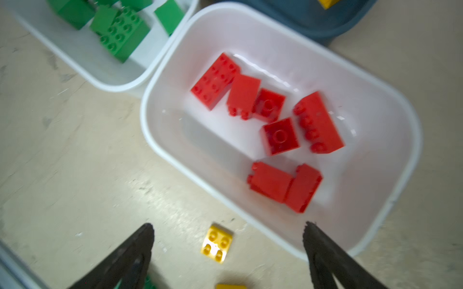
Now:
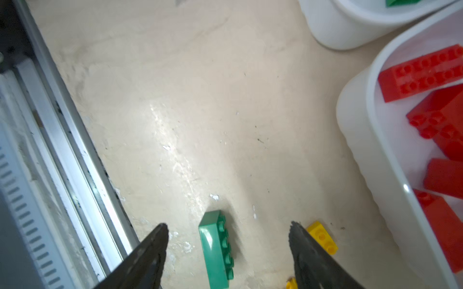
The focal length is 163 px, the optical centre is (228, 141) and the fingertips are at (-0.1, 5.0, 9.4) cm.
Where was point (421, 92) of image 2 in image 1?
[222, 93]
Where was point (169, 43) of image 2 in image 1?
[51, 156]
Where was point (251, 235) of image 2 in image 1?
[169, 267]
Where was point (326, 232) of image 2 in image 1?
[219, 230]
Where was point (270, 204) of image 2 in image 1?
[171, 234]
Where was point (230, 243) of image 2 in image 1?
[157, 284]
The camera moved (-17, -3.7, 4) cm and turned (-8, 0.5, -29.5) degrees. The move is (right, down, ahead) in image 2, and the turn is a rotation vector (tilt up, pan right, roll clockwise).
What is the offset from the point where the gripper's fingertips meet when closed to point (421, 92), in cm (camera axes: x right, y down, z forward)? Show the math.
Match in image 1: (222, 93)
Lens distortion: small
Without the rotation = (222, 93) rotated by (8, -0.5, 29.5) degrees = (252, 71)
Shift in x = 252 - 421 = -169 px
Pixels from centre = 252 - 228 = 24 px
Depth = (focal length · move right - pixels from centre · move ahead) / shift = (163 · (-17) - 24 · 4) / (-169) = (-2771 - 96) / (-169) = -2867 / (-169) = 17.0 cm
Right of the camera ≈ 20.2 cm
Down from the camera ≈ -4.8 cm
From the fingertips = (right, down, depth) - fingertips = (20.2, -4.8, 17.0) - (-0.1, 5.0, 9.4) = (20.3, -9.8, 7.6) cm
Between the fingers? no
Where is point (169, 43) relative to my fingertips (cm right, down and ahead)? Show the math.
Match in image 1: (51, 156)
Lens distortion: small
Without the rotation = (51, 156) rotated by (8, -0.5, 29.5) degrees = (64, 41)
Shift in x = 64 - 169 = -105 px
Pixels from centre = 64 - 228 = -164 px
Depth = (focal length · move right - pixels from centre · move ahead) / shift = (163 · (-17) - (-164) · 4) / (-105) = (-2771 - (-656)) / (-105) = -2115 / (-105) = 20.1 cm
Right of the camera ≈ -7.3 cm
Down from the camera ≈ -11.3 cm
From the fingertips = (right, down, depth) - fingertips = (-7.3, -11.3, 20.1) - (-0.1, 5.0, 9.4) = (-7.2, -16.3, 10.7) cm
Between the fingers? no
